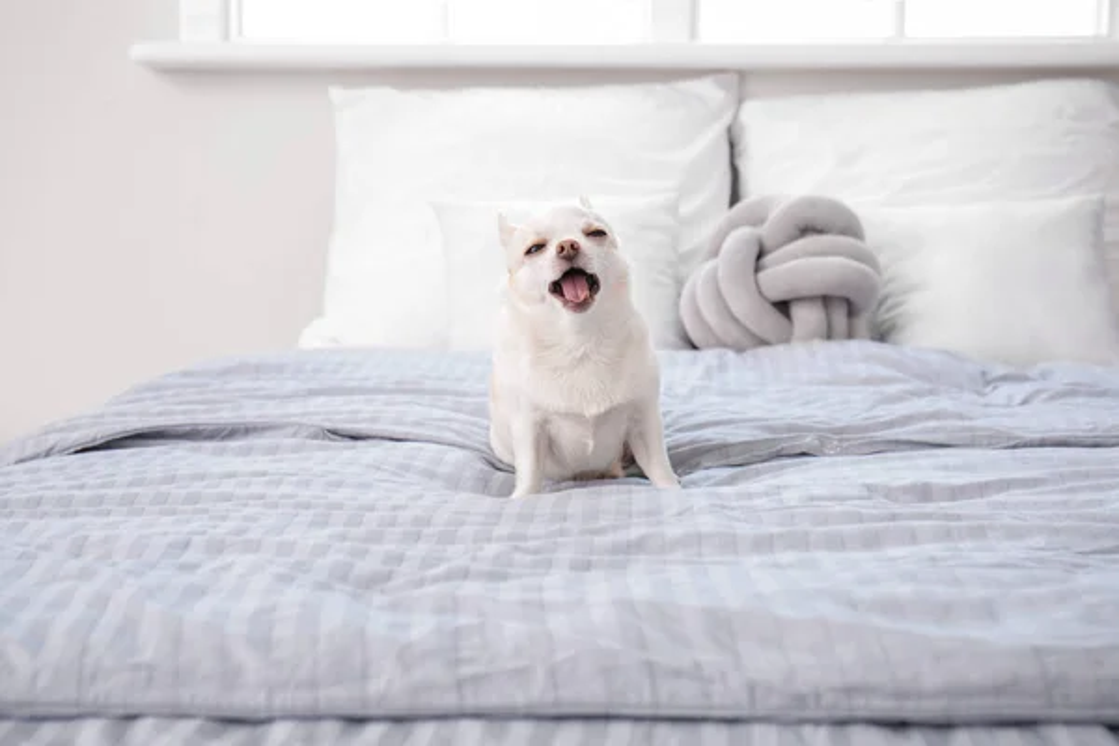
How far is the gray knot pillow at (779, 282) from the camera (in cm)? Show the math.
Opposite edges: (682, 287), (880, 287)
Physical size ≈ 31.5 cm
Apparent size = 880 − 682 = 198 px
Focal length ≈ 1190 px
Depth = focal length × physical size ÷ apparent size = 1190 × 31.5 ÷ 198 = 189.3 cm
